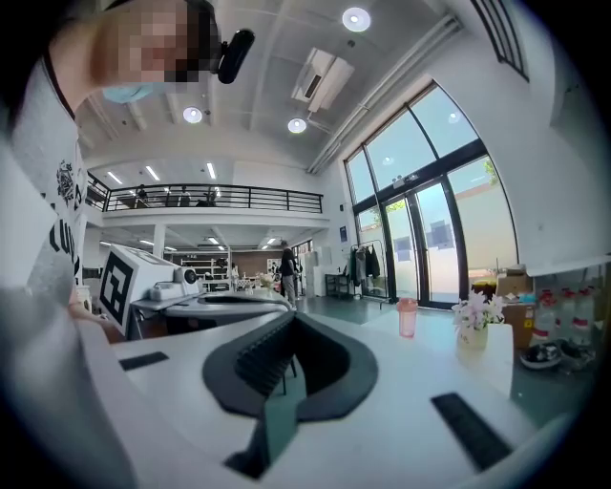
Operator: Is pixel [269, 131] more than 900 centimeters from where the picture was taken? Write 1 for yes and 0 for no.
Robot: 0
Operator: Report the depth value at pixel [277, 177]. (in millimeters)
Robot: 4654 millimeters
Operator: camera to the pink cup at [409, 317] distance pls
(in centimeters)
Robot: 47.1 centimeters
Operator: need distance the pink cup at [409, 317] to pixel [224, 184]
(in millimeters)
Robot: 4880 millimeters
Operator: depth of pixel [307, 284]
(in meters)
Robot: 5.195 meters
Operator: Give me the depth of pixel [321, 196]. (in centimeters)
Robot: 508.4 centimeters
